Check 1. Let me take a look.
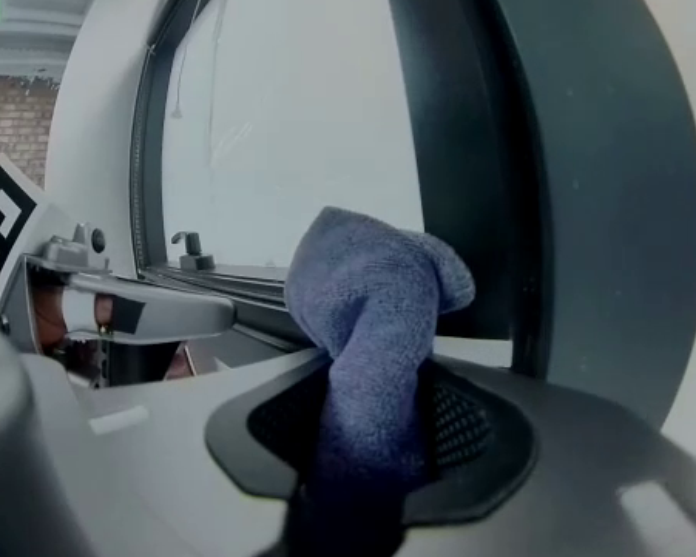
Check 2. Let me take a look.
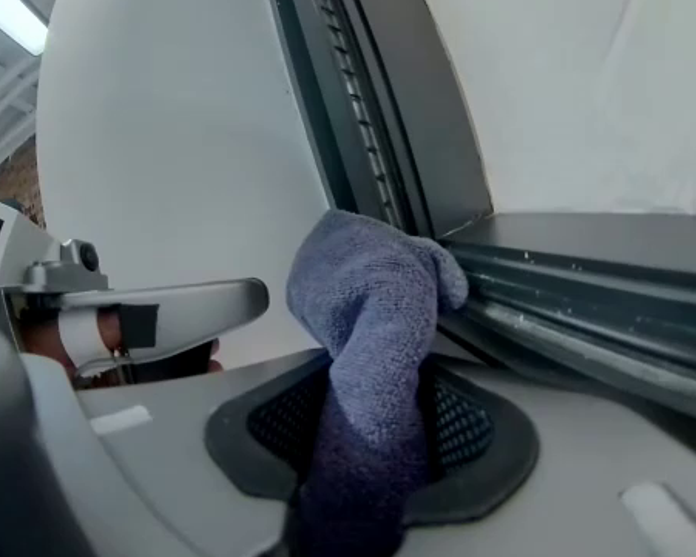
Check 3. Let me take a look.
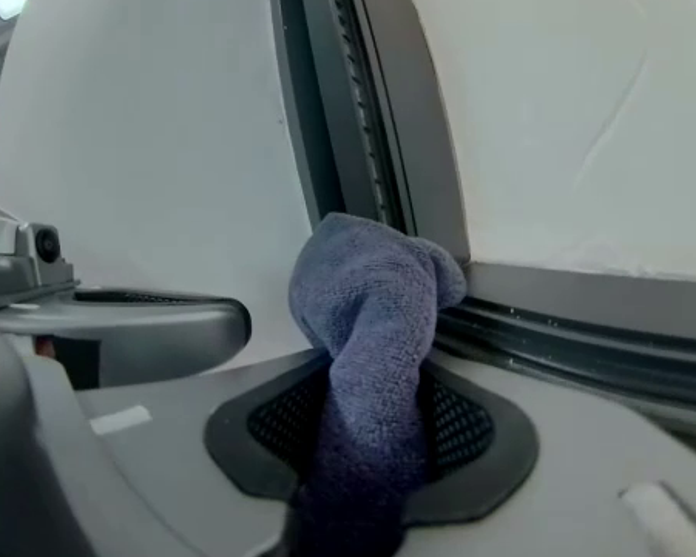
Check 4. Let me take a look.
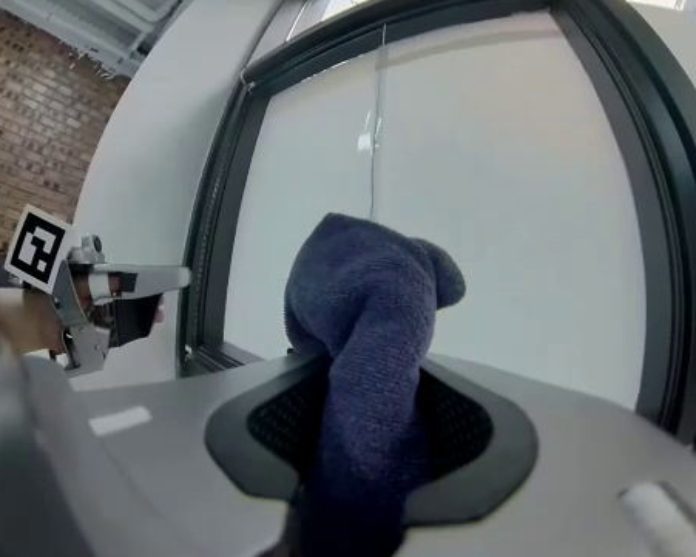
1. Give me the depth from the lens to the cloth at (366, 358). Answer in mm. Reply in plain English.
The estimated depth of the cloth at (366, 358) from the camera is 83 millimetres.
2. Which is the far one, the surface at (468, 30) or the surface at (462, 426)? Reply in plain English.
Of the two, the surface at (468, 30) and the surface at (462, 426), the farther is the surface at (468, 30).
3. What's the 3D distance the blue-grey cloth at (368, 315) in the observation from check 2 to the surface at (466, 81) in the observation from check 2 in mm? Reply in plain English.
A string stretched from the blue-grey cloth at (368, 315) in the observation from check 2 to the surface at (466, 81) in the observation from check 2 would measure 157 millimetres.
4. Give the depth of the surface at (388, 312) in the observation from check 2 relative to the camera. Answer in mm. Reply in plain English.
Seen from the camera, the surface at (388, 312) in the observation from check 2 lies at a depth of 85 millimetres.
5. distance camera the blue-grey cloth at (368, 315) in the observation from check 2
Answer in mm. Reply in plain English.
The distance between the lens and the blue-grey cloth at (368, 315) in the observation from check 2 is 87 millimetres.
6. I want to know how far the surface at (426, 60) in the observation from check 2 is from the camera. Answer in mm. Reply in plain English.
Along the camera's viewing axis, the surface at (426, 60) in the observation from check 2 is 105 millimetres out.
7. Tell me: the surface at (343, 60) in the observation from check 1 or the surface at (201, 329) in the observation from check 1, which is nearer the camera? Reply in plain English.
The nearer to the camera, of the surface at (343, 60) in the observation from check 1 and the surface at (201, 329) in the observation from check 1, is the surface at (201, 329) in the observation from check 1.
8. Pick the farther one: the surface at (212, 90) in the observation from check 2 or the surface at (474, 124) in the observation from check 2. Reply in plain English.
Of the pair the surface at (212, 90) in the observation from check 2 and the surface at (474, 124) in the observation from check 2, the one farther out is the surface at (212, 90) in the observation from check 2.
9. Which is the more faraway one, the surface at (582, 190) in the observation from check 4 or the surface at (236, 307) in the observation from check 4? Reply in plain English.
Of the surface at (582, 190) in the observation from check 4 and the surface at (236, 307) in the observation from check 4, the more remote from the camera is the surface at (236, 307) in the observation from check 4.
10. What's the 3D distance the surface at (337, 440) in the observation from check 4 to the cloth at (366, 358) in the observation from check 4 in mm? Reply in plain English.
As the crow flies, the surface at (337, 440) in the observation from check 4 to the cloth at (366, 358) in the observation from check 4 is 33 millimetres.
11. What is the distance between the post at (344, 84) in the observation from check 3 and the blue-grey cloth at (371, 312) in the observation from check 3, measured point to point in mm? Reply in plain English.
The distance separating the post at (344, 84) in the observation from check 3 and the blue-grey cloth at (371, 312) in the observation from check 3 is roughly 136 millimetres.
